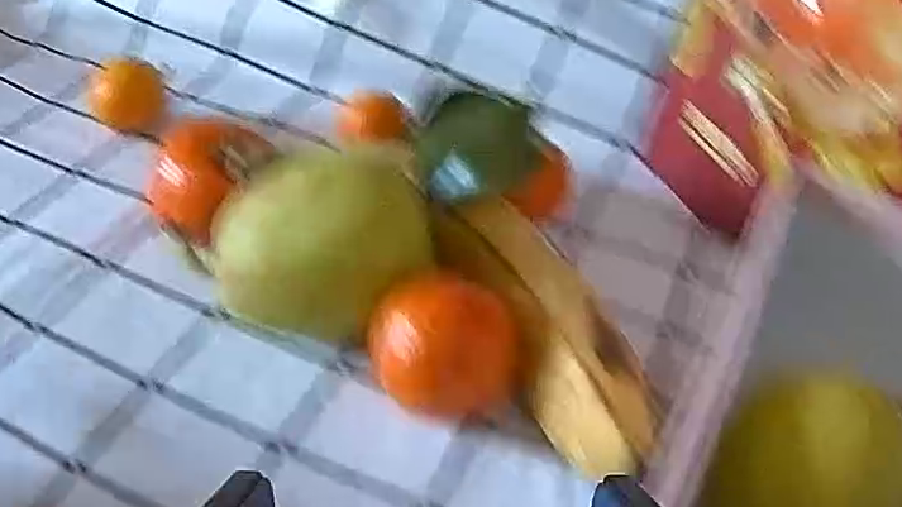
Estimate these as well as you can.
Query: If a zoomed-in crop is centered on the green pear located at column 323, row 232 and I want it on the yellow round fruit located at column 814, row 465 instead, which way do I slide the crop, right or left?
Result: Right.
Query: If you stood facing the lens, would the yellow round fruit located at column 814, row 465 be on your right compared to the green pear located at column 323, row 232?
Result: No.
